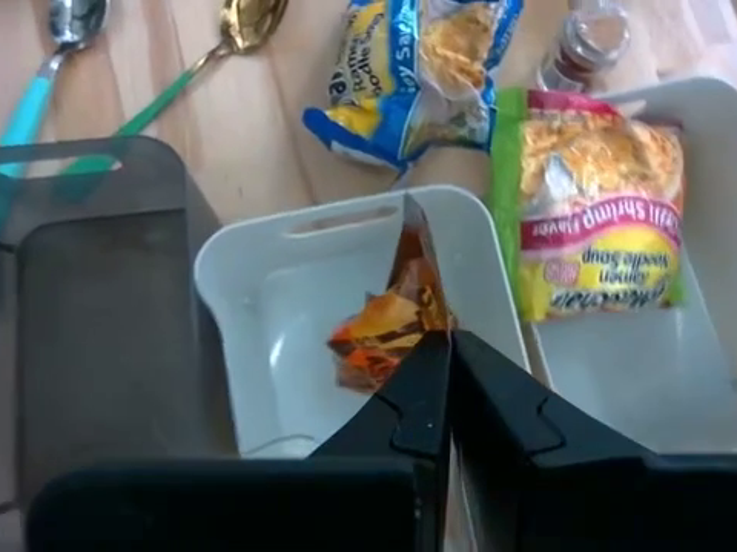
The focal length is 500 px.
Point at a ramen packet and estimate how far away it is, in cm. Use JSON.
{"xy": [588, 184], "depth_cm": 24.5}
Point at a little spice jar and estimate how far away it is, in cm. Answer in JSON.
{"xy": [588, 46], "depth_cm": 28.3}
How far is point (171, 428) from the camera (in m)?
0.28
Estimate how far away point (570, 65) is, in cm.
30.0
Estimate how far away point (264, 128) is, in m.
0.32
